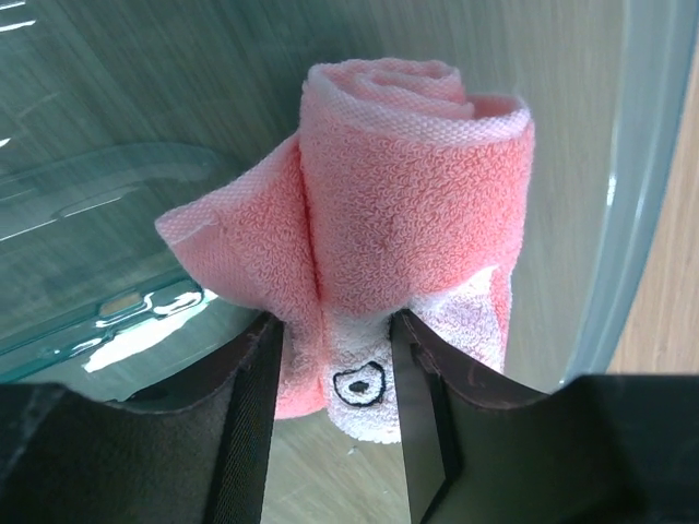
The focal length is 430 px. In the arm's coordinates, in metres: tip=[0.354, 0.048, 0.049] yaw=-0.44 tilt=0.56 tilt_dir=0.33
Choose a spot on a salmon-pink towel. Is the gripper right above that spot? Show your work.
Salmon-pink towel: pixel (387, 207)
Where the gripper would land: (340, 316)
Error right in the picture: about 0.003 m
Error up in the picture: about 0.047 m
Picture right, in the arm's axes = (cos(yaw), sin(yaw)) = (cos(-0.44), sin(-0.44)) = (0.905, -0.426)
Picture up, in the arm's axes = (-sin(yaw), cos(yaw)) = (0.426, 0.905)
Move = error right * picture right + error up * picture up = 0.003 * (0.905, -0.426) + 0.047 * (0.426, 0.905) = (0.023, 0.041) m
Target = tip + move = (0.354, 0.048) + (0.023, 0.041) = (0.377, 0.089) m
Distance to move = sqrt(0.023^2 + 0.041^2) = 0.047 m
Lined up (within 0.02 m)? 0.047 >= 0.02, so no
